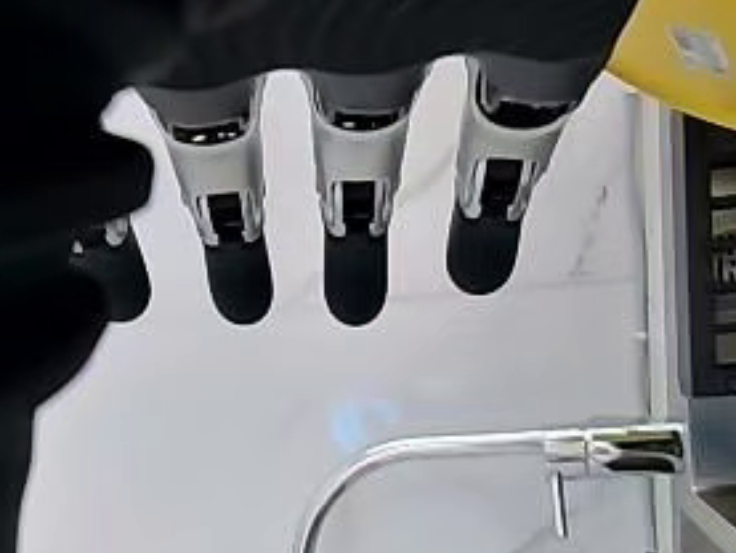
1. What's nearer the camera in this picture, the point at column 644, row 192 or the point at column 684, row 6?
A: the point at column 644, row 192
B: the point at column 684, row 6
B
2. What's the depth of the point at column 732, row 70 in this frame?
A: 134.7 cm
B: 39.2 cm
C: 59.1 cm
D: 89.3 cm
B
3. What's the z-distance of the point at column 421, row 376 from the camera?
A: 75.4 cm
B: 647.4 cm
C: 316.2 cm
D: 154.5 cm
A
